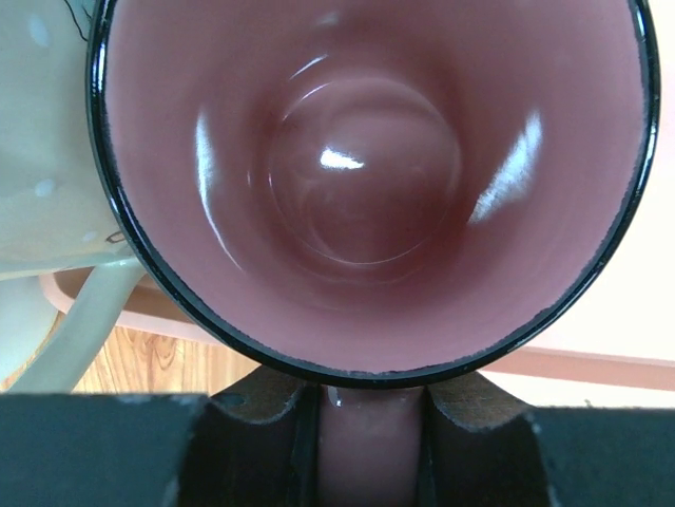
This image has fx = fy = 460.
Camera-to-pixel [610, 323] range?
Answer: As far as I can tell, pixel [610, 323] is 6.8 inches from the camera.
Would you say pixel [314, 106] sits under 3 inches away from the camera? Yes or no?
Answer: No
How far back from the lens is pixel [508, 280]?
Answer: Pixel [508, 280] lies at roughly 3.2 inches from the camera.
